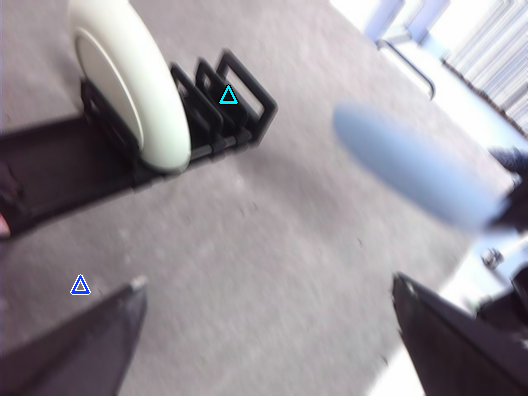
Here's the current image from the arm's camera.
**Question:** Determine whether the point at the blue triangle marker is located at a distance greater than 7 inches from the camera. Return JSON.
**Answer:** {"answer": true}

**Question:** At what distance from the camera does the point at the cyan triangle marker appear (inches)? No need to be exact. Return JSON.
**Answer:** {"answer_in": 21}

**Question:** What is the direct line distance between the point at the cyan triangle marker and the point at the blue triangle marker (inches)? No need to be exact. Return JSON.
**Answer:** {"answer_in": 13}

